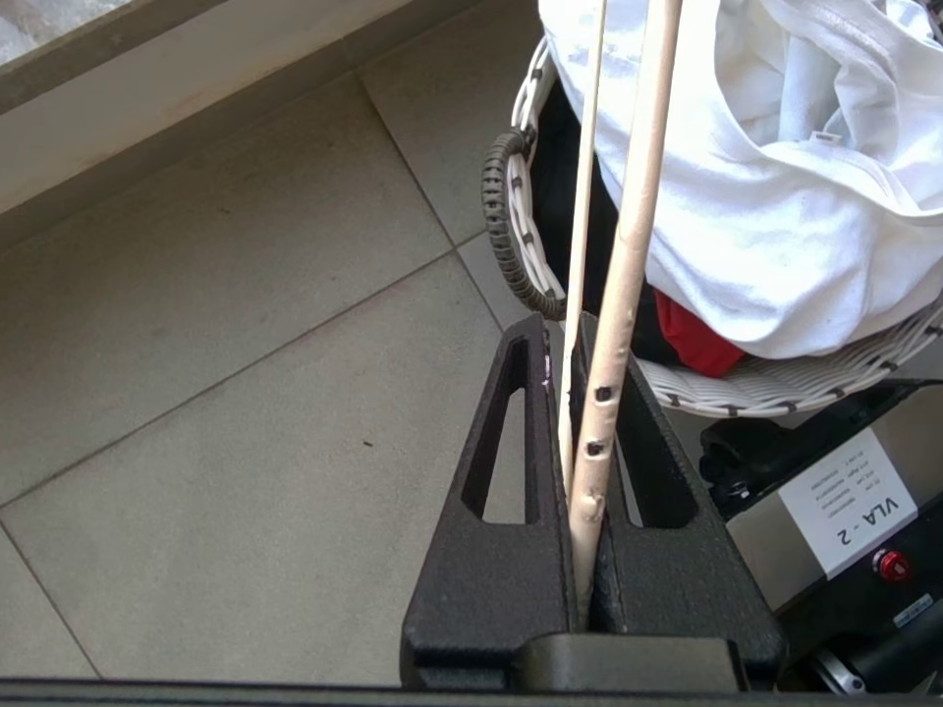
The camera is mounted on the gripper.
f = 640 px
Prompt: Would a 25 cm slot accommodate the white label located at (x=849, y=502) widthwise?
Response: Yes

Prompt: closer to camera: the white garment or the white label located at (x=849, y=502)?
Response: The white garment

